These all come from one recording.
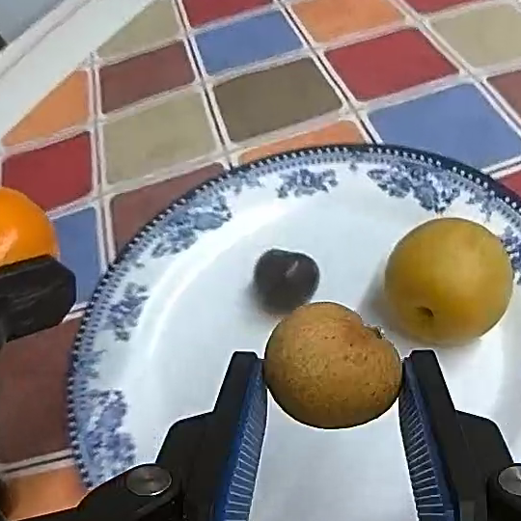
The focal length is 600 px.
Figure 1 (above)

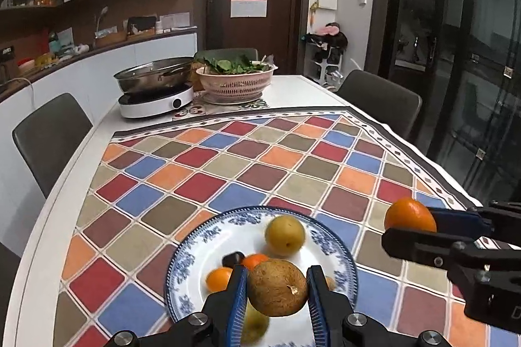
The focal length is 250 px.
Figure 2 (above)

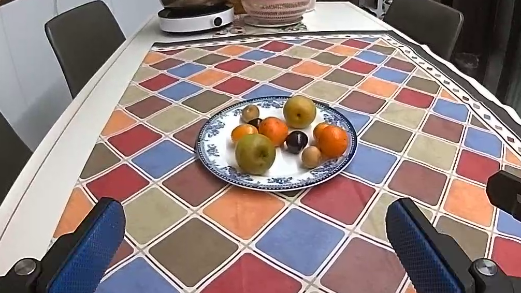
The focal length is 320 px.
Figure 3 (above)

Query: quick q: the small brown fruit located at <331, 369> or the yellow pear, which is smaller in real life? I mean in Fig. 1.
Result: small brown fruit
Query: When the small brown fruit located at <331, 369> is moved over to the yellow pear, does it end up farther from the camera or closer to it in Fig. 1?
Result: farther
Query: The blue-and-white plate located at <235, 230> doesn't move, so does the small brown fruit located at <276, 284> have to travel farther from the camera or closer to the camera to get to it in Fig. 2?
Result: farther
